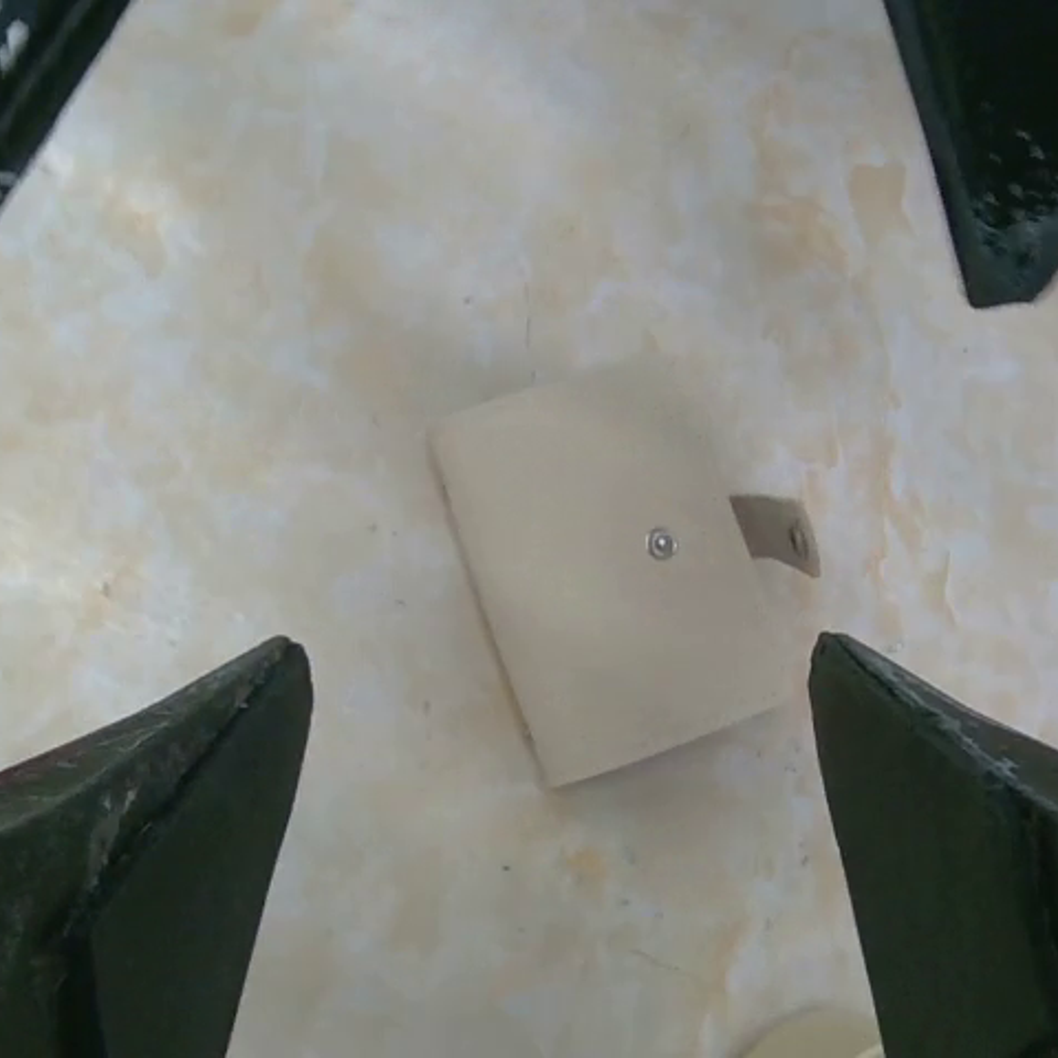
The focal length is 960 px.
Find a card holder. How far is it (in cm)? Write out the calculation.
Position in the image: (620, 574)
Edges: (577, 380), (705, 734)
Size in the image = √((705 − 577)² + (734 − 380)²) = 376 px
True size ≈ 11.0 cm
Distance = focal length × true size / size in the image = 960 × 11.0 / 376 = 28.1 cm
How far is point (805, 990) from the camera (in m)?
0.280
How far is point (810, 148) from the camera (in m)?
0.349
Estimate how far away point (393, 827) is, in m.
0.248
